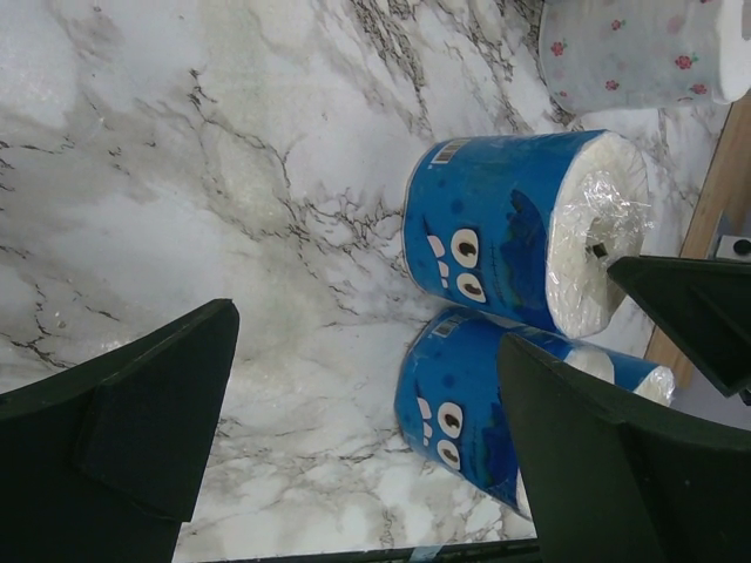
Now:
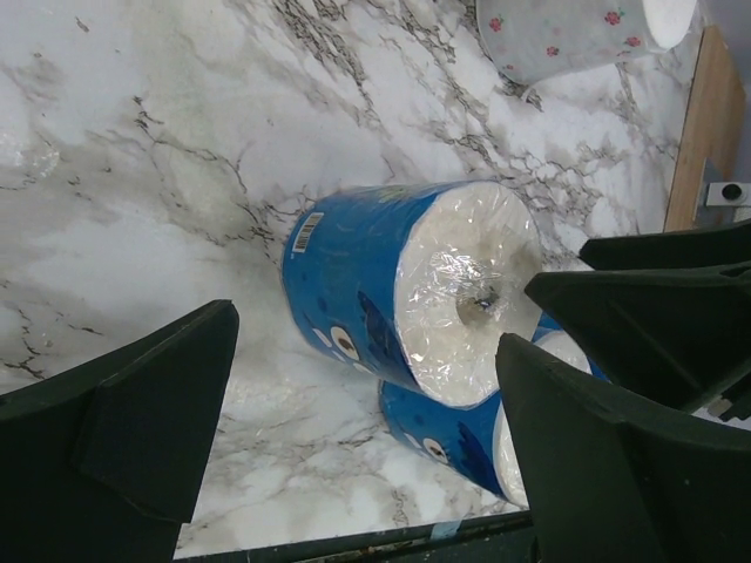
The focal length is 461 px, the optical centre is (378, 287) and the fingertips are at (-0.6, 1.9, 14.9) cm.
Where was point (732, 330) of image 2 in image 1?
out of view
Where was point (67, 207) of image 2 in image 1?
[103, 178]
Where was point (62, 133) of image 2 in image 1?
[110, 97]
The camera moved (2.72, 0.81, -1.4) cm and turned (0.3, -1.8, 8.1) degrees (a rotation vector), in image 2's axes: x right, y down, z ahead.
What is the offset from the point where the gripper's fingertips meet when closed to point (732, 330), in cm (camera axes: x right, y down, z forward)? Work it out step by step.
Match in image 1: out of view, so can't triangulate
Depth by eye ~ 16.6 cm
Right of the camera ~ 12.9 cm
Down from the camera ~ 1.6 cm
Offset = (right, down, depth) - fingertips = (12.9, 1.6, 16.6) - (-0.6, 1.9, 14.9) = (13.5, -0.3, 1.7) cm
Is that point where the fingertips would close? no
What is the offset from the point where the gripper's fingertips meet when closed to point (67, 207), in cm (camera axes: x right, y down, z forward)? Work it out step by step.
Match in image 1: (103, 178)
Lens distortion: small
Corrected for the turn = (103, 178) rotated by (-0.3, 1.8, -8.1) degrees = (110, 221)
Shift in x = 110 - 67 = 43 px
Pixels from centre = 110 - 378 = -268 px
Depth = (focal length * move right - pixels from centre * move ahead) / shift = (461 * 2.72 - (-268) * (-1.4)) / 43 = (1253.92 - 375.2) / 43 = 878.72 / 43 = 20.4 cm
Right of the camera ~ -14.0 cm
Down from the camera ~ -3.6 cm
Offset = (right, down, depth) - fingertips = (-14.0, -3.6, 20.4) - (-0.6, 1.9, 14.9) = (-13.4, -5.5, 5.5) cm
Is that point where the fingertips would close? no
